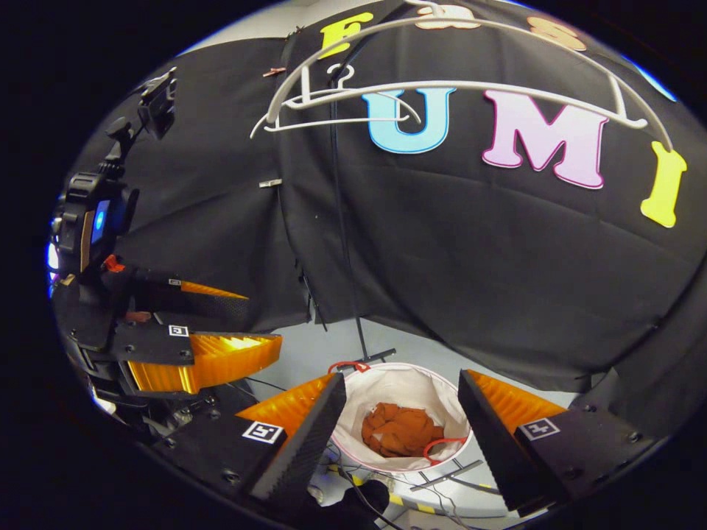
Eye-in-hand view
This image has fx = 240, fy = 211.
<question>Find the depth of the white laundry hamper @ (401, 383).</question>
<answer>Around 0.667 m</answer>
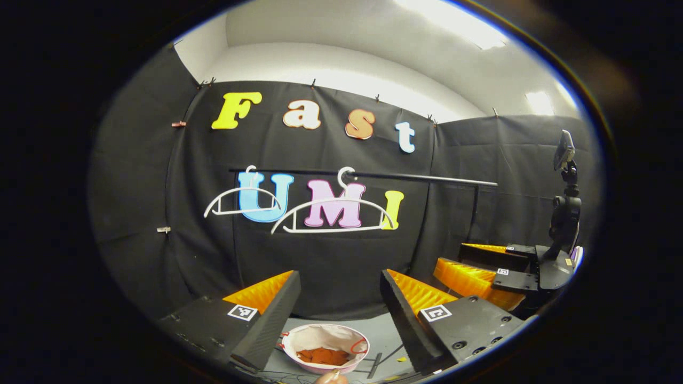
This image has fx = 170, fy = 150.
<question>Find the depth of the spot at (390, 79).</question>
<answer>Around 1.312 m</answer>
